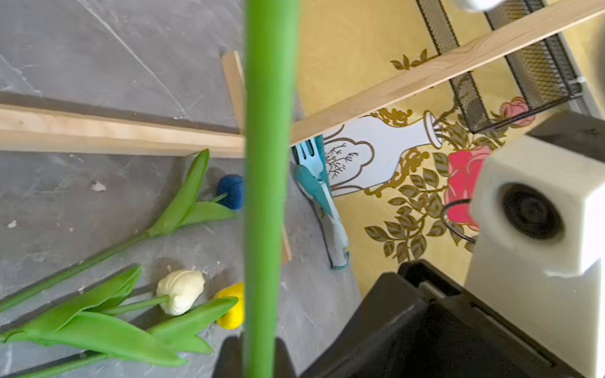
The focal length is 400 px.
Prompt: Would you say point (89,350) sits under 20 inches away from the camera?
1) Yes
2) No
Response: 1

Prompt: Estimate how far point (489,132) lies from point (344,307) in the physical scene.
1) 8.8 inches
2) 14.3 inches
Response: 2

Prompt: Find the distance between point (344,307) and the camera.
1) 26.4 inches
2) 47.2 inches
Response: 1

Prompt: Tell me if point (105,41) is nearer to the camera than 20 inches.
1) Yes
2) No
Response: 1

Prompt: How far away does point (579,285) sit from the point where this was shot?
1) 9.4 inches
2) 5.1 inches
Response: 2

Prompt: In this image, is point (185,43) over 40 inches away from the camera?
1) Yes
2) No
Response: 2

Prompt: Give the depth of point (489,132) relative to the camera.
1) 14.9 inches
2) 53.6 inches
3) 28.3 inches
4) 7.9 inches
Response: 3

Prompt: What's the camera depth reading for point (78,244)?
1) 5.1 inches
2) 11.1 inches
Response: 2

